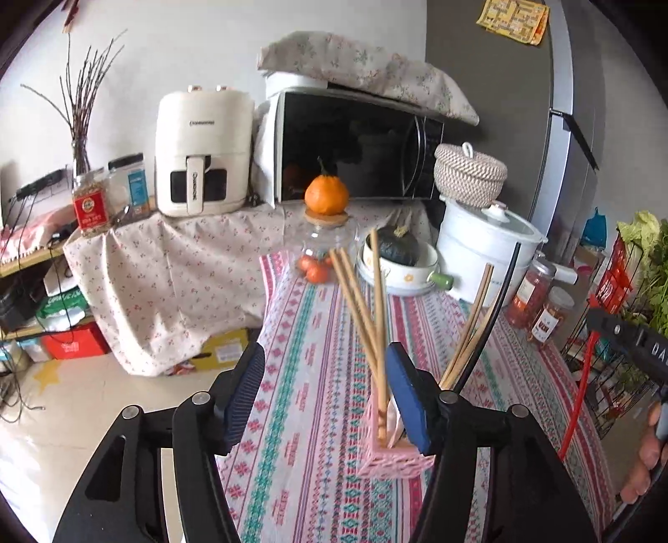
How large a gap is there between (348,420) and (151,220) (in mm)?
554

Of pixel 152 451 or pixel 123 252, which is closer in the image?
pixel 152 451

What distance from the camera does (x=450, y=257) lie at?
48.0 centimetres

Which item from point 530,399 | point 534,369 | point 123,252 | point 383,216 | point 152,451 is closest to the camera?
point 152,451

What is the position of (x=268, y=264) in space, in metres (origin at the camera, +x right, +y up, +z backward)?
(-0.141, 0.043, -0.612)

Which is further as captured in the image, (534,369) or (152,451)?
(534,369)

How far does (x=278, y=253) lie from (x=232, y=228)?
5.16 inches

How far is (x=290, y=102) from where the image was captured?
41.1 cm

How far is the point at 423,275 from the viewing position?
17.76 inches

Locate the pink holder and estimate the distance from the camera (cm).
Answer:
(394, 452), 15.5 cm

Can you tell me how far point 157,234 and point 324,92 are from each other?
0.472 m

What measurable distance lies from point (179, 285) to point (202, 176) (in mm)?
275

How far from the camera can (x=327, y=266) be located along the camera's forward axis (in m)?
0.516

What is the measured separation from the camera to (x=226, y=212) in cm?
54.9

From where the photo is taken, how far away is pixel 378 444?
0.163 m

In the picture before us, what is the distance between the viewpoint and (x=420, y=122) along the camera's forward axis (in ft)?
1.774

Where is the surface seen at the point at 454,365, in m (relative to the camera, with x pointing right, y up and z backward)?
(0.111, -0.072, -0.194)

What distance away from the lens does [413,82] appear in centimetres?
45.6
